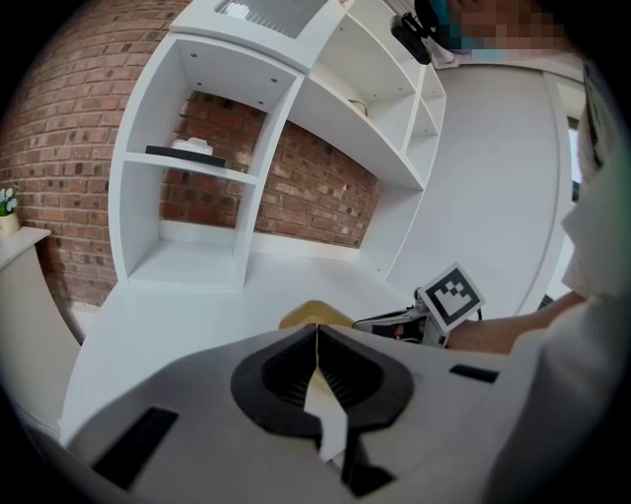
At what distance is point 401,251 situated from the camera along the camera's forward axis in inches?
27.95

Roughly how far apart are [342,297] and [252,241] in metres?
0.384

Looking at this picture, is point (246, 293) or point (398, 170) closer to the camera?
point (246, 293)

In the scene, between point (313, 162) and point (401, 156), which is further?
point (313, 162)

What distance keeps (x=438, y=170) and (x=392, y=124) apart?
1.117 ft

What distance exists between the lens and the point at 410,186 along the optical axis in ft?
2.146

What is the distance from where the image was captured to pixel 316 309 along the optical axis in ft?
0.924

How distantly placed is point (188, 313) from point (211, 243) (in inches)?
12.59

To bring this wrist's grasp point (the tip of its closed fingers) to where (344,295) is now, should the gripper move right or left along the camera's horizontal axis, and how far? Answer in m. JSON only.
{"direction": "right", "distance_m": 0.092}

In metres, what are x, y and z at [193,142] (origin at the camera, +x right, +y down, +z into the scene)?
(-0.309, -0.277, 0.265)

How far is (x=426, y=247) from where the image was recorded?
0.614 m

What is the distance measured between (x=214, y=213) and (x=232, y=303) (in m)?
0.389

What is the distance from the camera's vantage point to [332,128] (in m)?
0.409

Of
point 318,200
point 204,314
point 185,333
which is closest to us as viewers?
point 185,333

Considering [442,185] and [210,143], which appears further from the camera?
[442,185]

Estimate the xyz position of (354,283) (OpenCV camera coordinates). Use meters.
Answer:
(0.166, 0.138, 0.610)

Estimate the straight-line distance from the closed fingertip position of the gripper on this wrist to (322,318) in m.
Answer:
0.188

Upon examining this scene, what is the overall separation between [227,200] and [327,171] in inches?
18.63

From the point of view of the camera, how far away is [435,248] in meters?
0.582

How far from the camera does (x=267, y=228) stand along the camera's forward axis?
0.643 metres

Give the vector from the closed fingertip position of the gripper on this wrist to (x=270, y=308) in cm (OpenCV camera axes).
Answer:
(-11.1, 8.2, 21.4)

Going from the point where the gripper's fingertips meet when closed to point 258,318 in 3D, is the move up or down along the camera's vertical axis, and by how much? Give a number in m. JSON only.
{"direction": "down", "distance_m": 0.089}

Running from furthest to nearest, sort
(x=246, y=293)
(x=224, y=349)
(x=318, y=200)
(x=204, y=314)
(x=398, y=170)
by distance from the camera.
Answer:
(x=318, y=200)
(x=398, y=170)
(x=246, y=293)
(x=204, y=314)
(x=224, y=349)

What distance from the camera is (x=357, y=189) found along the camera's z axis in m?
0.822

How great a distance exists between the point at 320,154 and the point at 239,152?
14.05 inches

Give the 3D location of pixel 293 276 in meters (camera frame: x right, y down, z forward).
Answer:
(-0.074, 0.087, 0.497)

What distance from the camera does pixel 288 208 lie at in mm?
654
